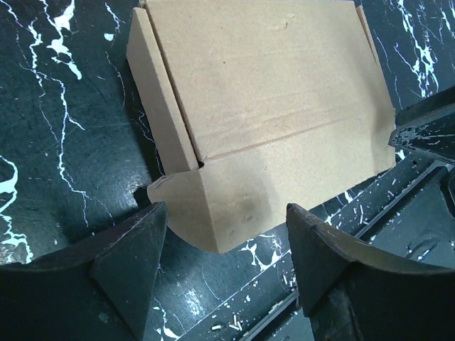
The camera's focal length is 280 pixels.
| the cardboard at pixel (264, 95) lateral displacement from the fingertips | right 23 millimetres |
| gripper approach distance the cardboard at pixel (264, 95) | 59 millimetres |
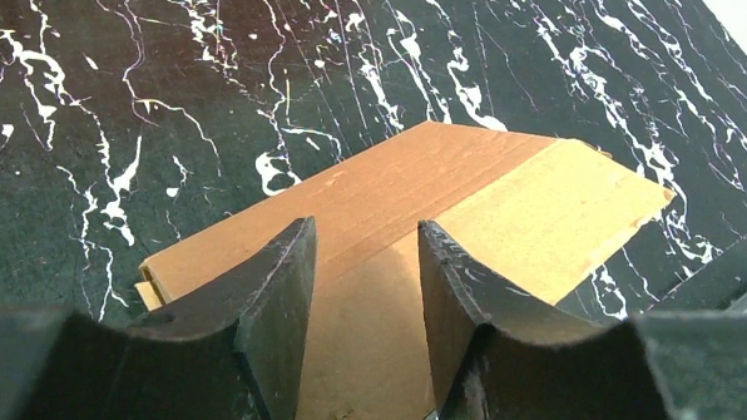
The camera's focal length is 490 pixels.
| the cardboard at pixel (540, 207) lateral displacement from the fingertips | right 65 millimetres |
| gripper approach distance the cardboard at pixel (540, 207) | 25 millimetres |
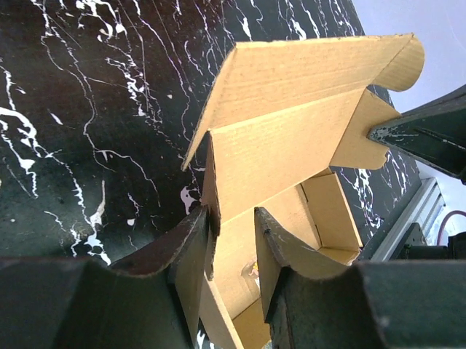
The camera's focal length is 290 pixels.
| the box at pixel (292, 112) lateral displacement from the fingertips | right 39 millimetres |
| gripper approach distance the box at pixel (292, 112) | 68 millimetres |
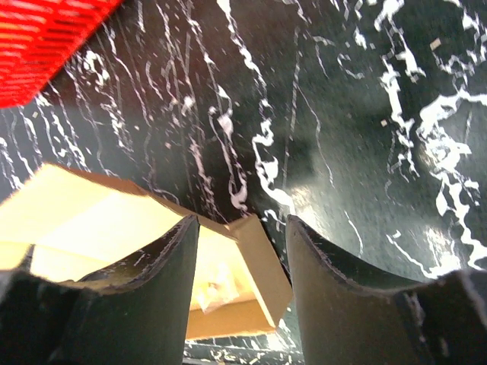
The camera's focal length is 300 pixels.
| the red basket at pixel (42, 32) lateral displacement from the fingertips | left 194 millimetres |
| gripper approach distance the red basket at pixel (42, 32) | 217 millimetres |
